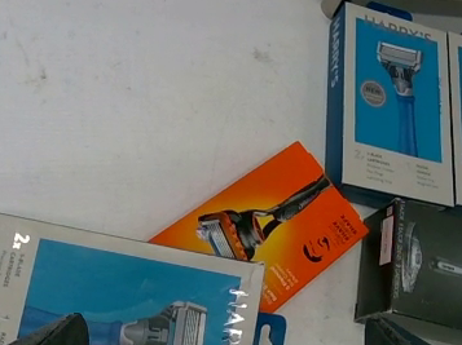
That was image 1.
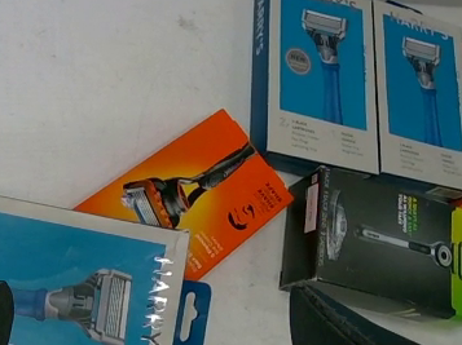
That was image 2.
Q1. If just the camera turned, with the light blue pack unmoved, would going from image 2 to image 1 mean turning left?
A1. yes

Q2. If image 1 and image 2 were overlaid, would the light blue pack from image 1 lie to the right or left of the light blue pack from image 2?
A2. right

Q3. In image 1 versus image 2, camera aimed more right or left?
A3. left

